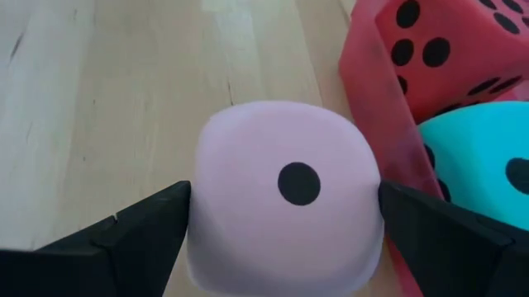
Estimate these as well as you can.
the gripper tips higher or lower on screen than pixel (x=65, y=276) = higher
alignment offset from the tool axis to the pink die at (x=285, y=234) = left 0.3cm and down 0.8cm
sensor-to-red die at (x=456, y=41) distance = 15.3cm
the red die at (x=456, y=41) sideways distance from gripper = right 10.0cm
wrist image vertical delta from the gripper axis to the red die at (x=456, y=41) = up 5.9cm
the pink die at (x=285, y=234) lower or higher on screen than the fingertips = lower
